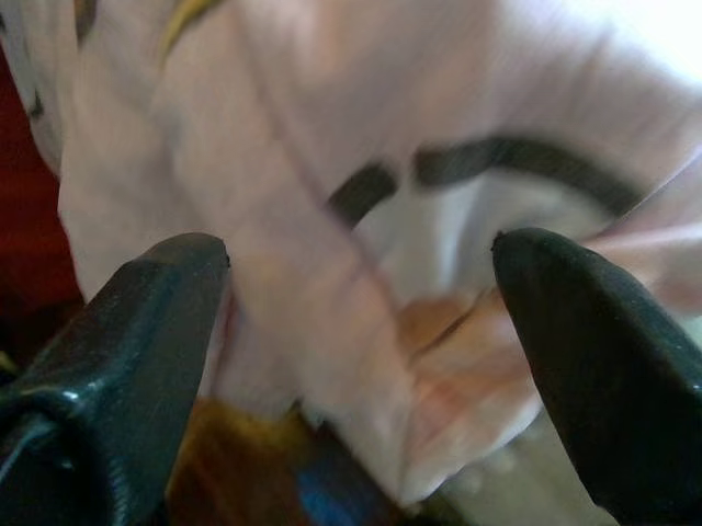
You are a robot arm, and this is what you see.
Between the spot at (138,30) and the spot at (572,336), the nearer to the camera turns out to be the spot at (572,336).
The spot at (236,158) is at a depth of 12.2 centimeters.
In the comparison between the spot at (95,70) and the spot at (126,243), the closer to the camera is the spot at (95,70).
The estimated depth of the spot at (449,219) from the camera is 10.3 centimeters.
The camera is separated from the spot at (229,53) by 11.5 centimeters.
